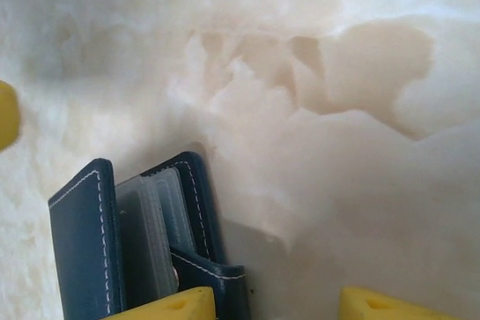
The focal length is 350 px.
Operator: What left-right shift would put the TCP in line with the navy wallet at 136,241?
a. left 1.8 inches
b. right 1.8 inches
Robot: a. left 1.8 inches
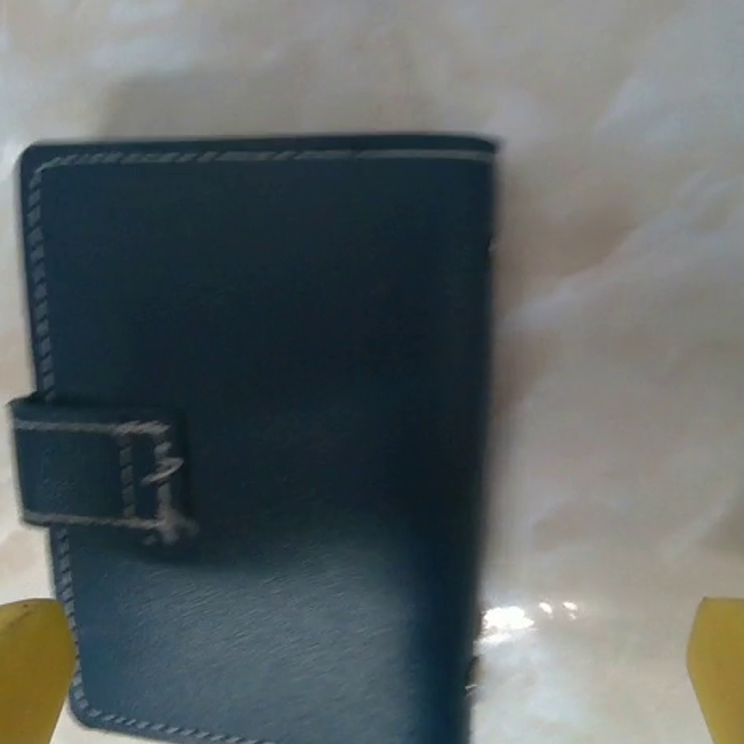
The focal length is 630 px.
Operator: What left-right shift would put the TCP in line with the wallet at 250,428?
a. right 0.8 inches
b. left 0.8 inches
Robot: b. left 0.8 inches
